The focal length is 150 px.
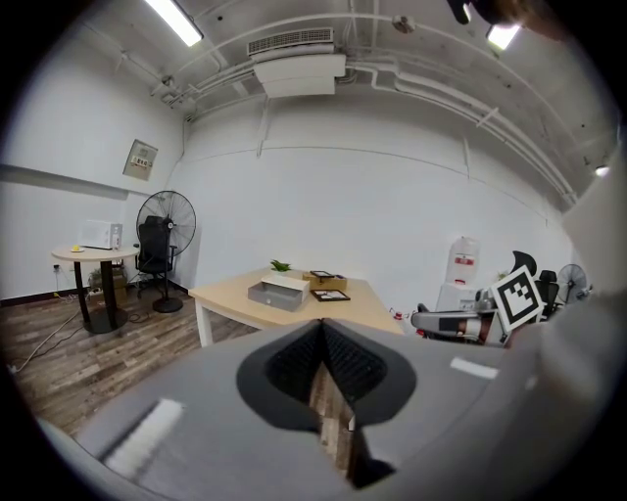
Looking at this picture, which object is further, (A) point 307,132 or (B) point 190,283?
(B) point 190,283

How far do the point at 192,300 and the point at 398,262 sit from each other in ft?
8.947

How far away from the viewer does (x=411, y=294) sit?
1348mm

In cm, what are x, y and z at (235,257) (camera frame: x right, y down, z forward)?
(-96.4, 9.3, 166.0)

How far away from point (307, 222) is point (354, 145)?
1014mm

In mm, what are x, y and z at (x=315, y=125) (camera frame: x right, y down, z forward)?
(9, -1494, 1457)

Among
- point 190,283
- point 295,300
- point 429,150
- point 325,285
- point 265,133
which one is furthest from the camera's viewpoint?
point 190,283

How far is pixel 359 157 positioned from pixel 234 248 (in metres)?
1.760

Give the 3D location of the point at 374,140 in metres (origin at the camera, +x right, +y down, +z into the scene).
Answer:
(0.661, -1.225, 1.353)

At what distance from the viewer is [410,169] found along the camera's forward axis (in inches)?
51.16

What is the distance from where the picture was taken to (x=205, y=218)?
1.733 m

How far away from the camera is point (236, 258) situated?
5.439ft

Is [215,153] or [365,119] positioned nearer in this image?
[365,119]

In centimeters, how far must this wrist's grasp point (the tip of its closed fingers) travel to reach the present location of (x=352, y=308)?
69.4

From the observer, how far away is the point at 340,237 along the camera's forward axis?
144.7 centimetres

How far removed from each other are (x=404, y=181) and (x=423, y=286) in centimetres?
111.8

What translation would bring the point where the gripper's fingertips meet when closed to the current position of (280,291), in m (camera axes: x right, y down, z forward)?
(-0.187, 0.160, 0.631)

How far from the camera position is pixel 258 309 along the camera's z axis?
584 millimetres

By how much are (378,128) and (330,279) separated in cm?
175.9

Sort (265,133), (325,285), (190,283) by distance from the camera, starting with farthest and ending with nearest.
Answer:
(190,283)
(265,133)
(325,285)

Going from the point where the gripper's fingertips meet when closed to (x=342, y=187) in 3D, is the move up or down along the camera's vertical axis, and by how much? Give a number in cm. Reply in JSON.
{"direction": "up", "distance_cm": 69.7}

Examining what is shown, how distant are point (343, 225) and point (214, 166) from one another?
1.986 m

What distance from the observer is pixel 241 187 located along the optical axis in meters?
1.624

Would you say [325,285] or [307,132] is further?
[307,132]

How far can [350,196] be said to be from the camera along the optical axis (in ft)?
4.650

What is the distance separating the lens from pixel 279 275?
91.4 centimetres

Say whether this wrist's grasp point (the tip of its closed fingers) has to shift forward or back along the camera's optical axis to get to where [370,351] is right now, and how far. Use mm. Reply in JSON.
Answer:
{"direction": "back", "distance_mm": 51}
